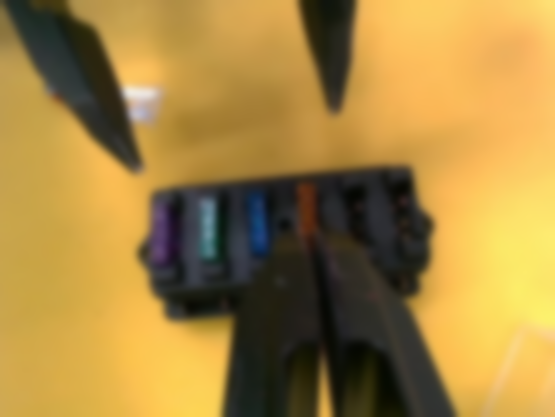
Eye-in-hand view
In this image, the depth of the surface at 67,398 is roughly 12 cm.
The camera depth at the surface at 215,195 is 12 cm.
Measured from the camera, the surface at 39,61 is 9 cm away.
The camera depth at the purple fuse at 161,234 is 11 cm.
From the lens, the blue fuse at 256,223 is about 12 cm away.
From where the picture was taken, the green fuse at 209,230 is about 12 cm away.
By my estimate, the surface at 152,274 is 11 cm from the camera.
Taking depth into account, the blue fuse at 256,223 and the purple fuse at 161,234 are 3 cm apart.
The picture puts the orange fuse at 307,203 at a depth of 11 cm.
